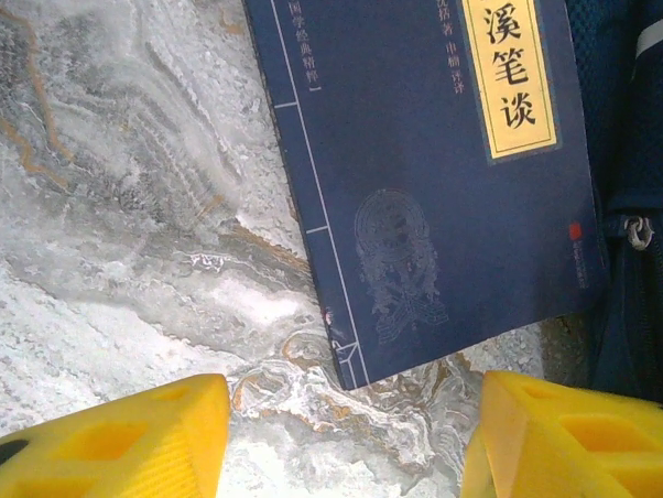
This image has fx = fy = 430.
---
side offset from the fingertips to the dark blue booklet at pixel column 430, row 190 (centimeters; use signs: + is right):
3
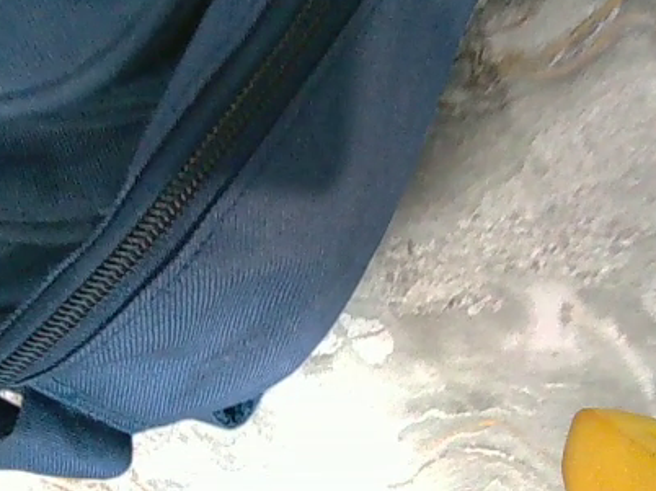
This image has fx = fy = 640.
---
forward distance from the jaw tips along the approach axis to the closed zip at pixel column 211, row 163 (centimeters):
3
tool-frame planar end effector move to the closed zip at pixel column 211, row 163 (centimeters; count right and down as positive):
[-1, -3]
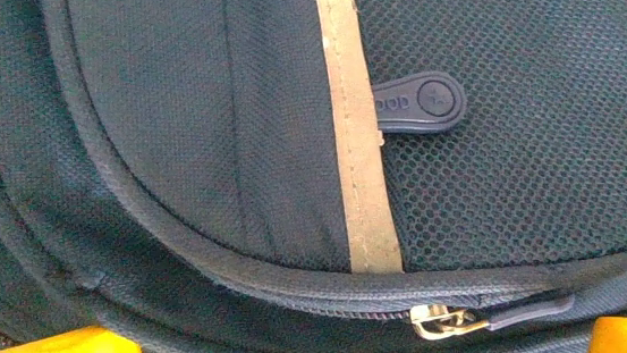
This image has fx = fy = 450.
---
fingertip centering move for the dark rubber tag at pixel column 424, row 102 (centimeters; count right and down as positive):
[1, -5]
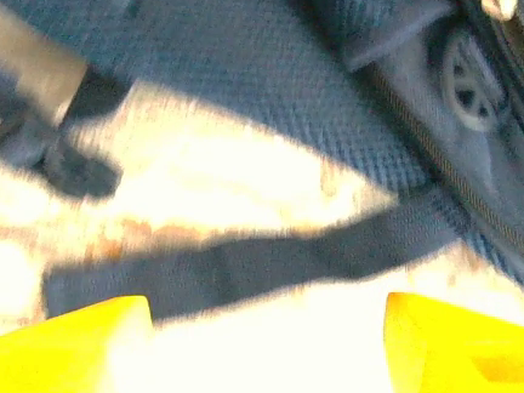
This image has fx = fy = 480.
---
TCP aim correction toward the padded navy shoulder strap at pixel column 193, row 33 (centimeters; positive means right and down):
[-2, -4]
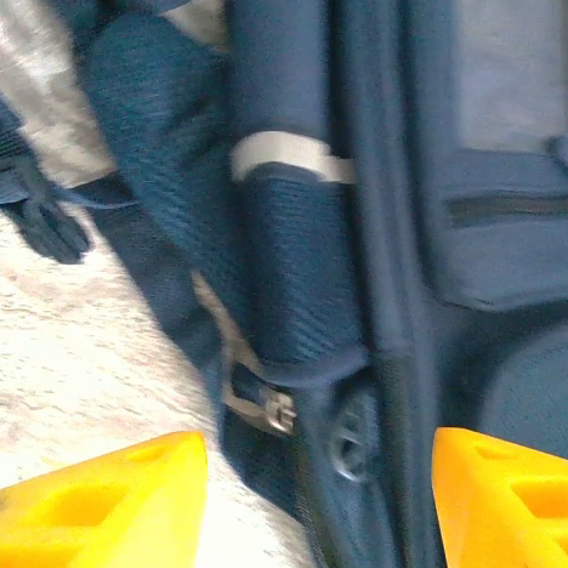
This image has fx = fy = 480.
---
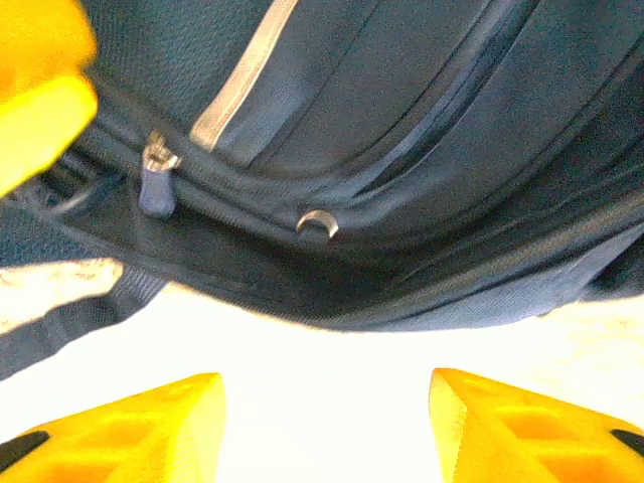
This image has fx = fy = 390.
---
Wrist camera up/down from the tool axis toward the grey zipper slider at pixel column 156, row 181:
up
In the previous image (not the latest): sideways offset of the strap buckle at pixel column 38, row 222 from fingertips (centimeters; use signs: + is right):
-9
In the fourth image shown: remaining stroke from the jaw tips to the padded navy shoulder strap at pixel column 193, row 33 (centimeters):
8
